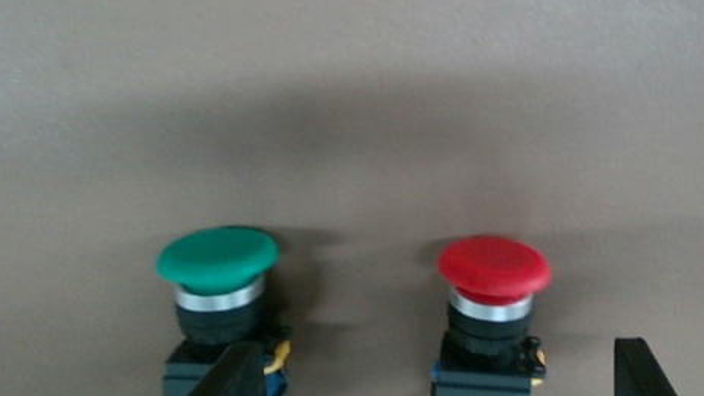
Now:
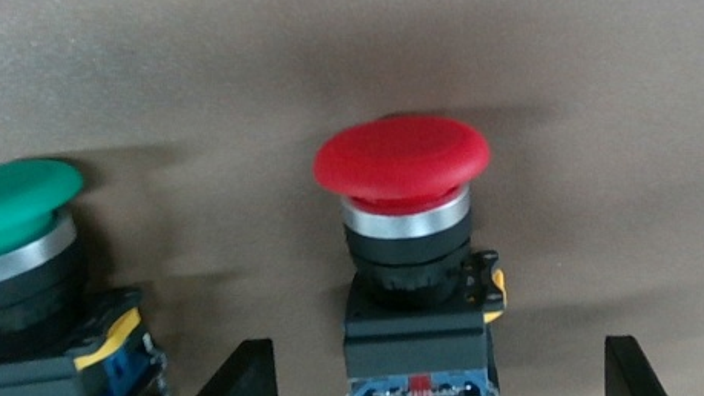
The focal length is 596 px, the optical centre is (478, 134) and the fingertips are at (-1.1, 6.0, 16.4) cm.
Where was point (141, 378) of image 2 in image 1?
[277, 393]
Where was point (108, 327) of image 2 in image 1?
[274, 350]
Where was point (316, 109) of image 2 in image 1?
[436, 221]
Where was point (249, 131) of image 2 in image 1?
[386, 230]
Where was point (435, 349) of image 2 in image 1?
out of view
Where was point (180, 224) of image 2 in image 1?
[326, 286]
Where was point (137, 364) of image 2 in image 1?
[275, 382]
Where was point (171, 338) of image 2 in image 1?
[298, 366]
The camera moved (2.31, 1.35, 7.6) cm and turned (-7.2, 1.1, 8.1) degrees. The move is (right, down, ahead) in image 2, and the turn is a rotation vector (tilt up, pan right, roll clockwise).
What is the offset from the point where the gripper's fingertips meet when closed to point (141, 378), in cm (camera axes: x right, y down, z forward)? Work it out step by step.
Match in image 1: (277, 393)
Lens distortion: small
With the camera's turn undone = (277, 393) rotated by (7.2, -1.1, -8.1) degrees = (306, 335)
Disparity in x = 306 − 141 = 165 px
Pixels from centre = 306 − 478 = -172 px
Depth = (focal length × move right − pixels from centre × move ahead) / disparity = (596 × 2.31 − (-172) × 7.6) / 165 = (1376.76 − (-1307.2)) / 165 = 2683.96 / 165 = 16.3 cm
Right of the camera ≈ -9.3 cm
Down from the camera ≈ 6.8 cm
Offset = (right, down, depth) − fingertips = (-9.3, 6.8, 16.3) − (-1.1, 6.0, 16.4) = (-8.2, 0.8, -0.1) cm
Would the fingertips close on that exact spot? no
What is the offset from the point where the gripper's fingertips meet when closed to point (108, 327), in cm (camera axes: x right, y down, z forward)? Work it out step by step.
Match in image 1: (274, 350)
Lens distortion: small
With the camera's turn undone = (274, 350) rotated by (7.2, -1.1, -8.1) degrees = (296, 296)
Disparity in x = 296 − 108 = 188 px
Pixels from centre = 296 − 478 = -182 px
Depth = (focal length × move right − pixels from centre × move ahead) / disparity = (596 × 2.31 − (-182) × 7.6) / 188 = (1376.76 − (-1383.2)) / 188 = 2759.96 / 188 = 14.7 cm
Right of the camera ≈ -9.3 cm
Down from the camera ≈ 4.8 cm
Offset = (right, down, depth) − fingertips = (-9.3, 4.8, 14.7) − (-1.1, 6.0, 16.4) = (-8.2, -1.2, -1.7) cm
Would the fingertips close on that exact spot? no
